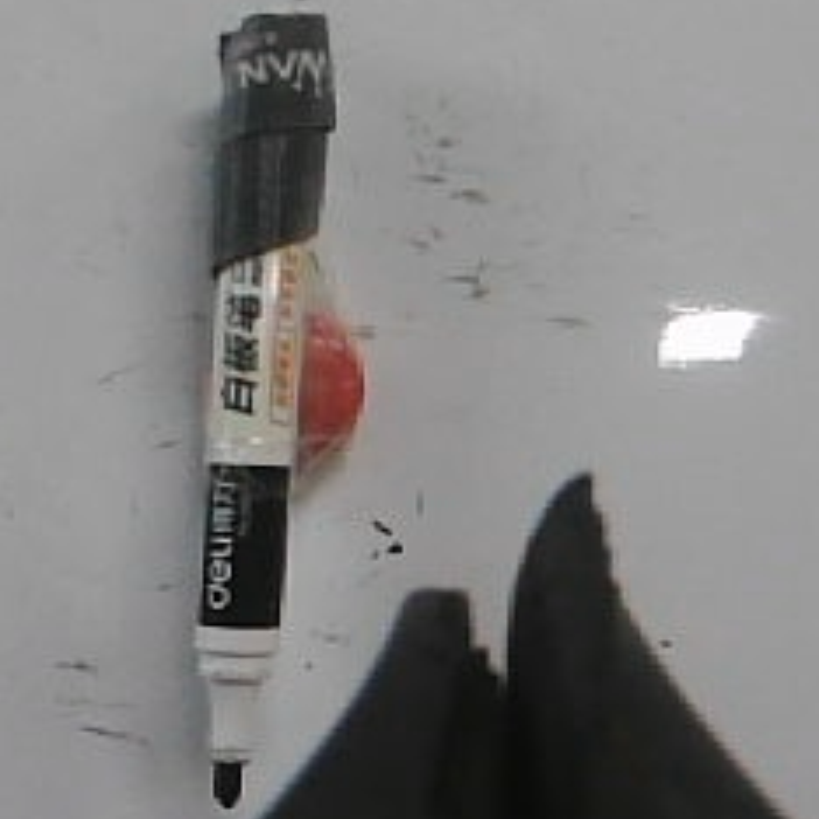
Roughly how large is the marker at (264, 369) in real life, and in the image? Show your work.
True size: about 13.5 cm
Edges: (246, 762), (281, 17)
Size in the image = sqrt((281 - 246)^2 + (762 - 17)^2) = 746 px
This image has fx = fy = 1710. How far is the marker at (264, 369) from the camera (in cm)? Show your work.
Distance = focal length * true size / size in the image = 1710 * 13.5 / 746 = 30.9 cm
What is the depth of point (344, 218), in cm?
32.7
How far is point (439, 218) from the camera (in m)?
0.326
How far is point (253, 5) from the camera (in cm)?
33.0
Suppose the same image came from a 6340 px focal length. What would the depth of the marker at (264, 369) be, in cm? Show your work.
Distance = focal length * true size / size in the image = 6340 * 13.5 / 746 = 114.7 cm
